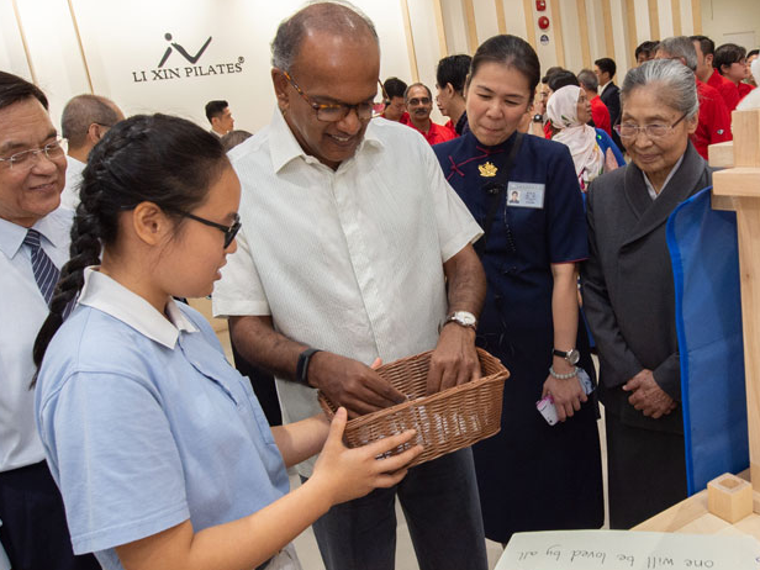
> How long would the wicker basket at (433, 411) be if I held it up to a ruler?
around 0.25 m
